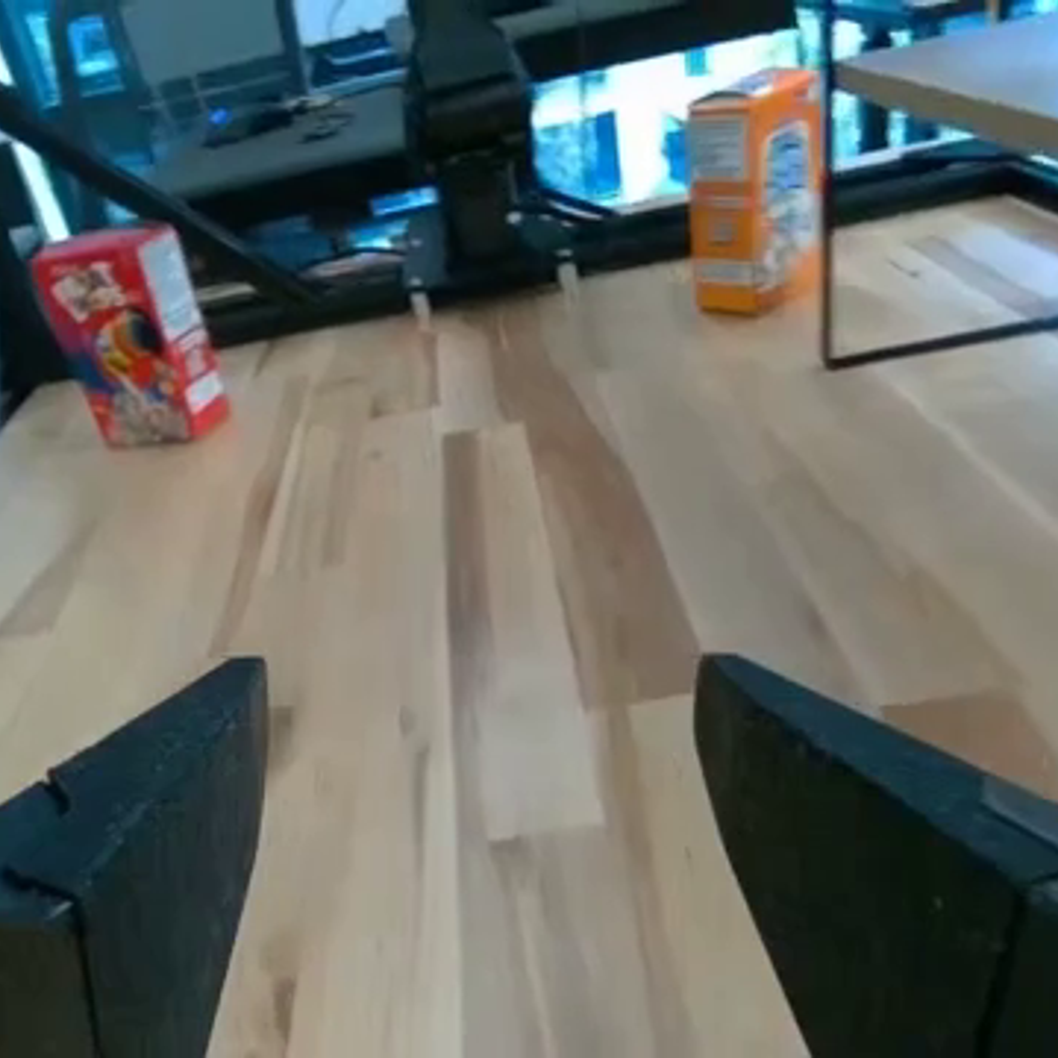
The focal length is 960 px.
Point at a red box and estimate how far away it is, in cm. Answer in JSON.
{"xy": [107, 274], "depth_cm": 54.5}
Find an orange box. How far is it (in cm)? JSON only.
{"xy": [753, 121], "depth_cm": 51.7}
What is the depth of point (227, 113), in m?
1.300
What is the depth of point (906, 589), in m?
0.336
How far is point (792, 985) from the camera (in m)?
0.085
